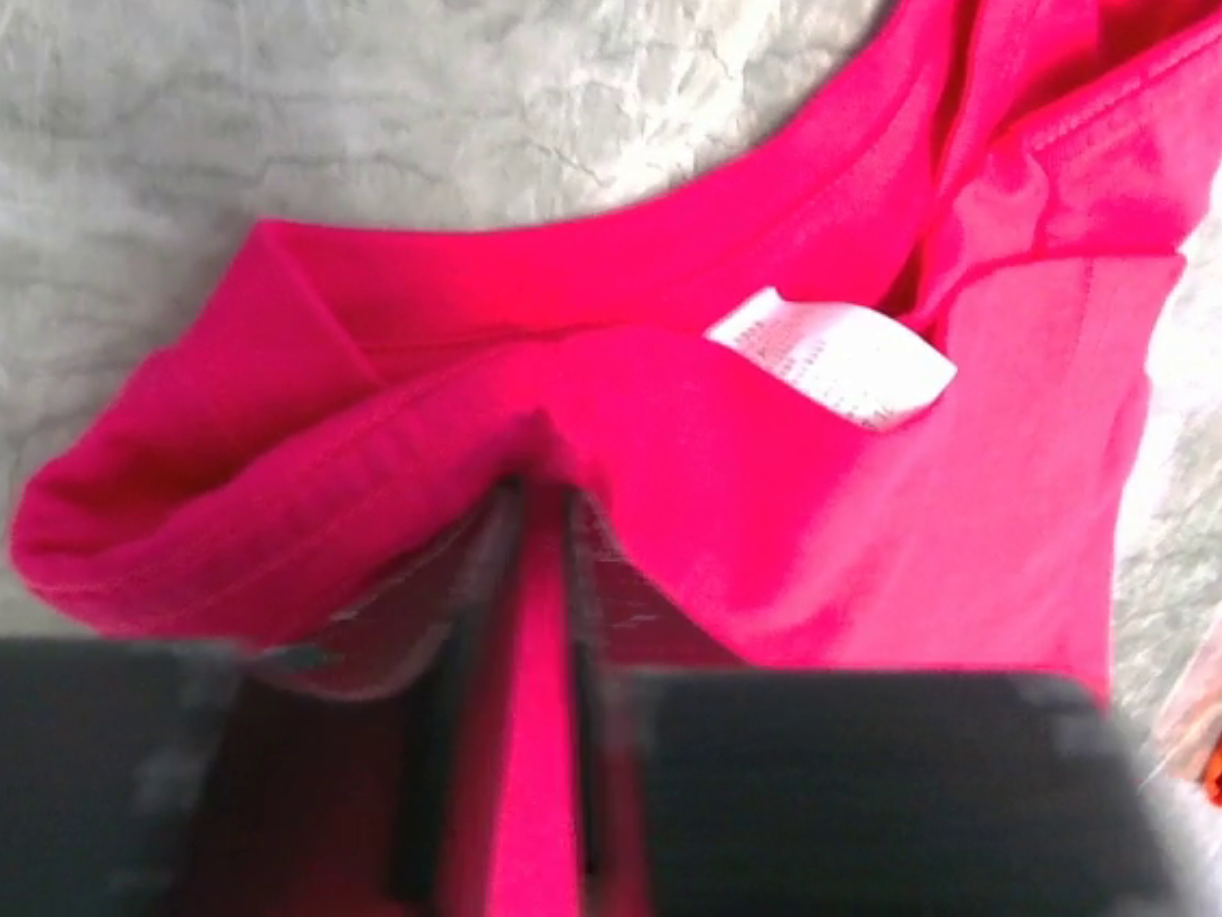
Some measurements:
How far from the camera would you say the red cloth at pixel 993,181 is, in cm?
Around 18 cm

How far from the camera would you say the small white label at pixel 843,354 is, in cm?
Around 16 cm

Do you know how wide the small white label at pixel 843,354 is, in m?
Around 0.02 m

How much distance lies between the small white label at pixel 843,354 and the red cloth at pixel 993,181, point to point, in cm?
Around 6 cm

